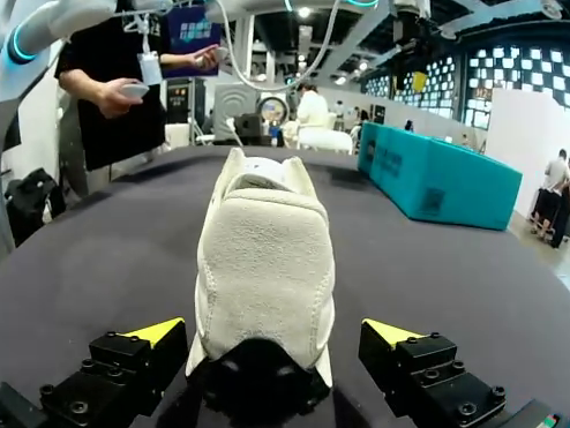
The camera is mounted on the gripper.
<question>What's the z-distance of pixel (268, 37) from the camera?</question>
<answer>It's 5.314 m away.</answer>
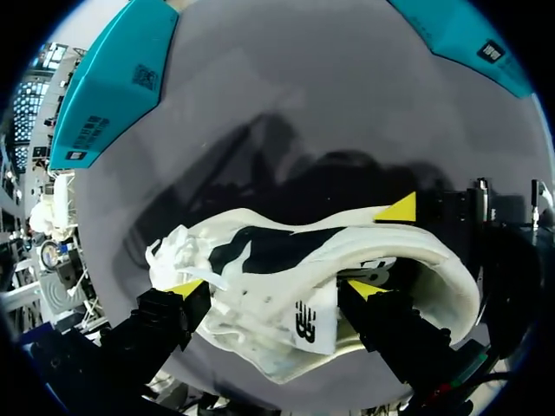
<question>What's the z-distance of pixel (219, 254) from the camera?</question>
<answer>It's 0.127 m away.</answer>
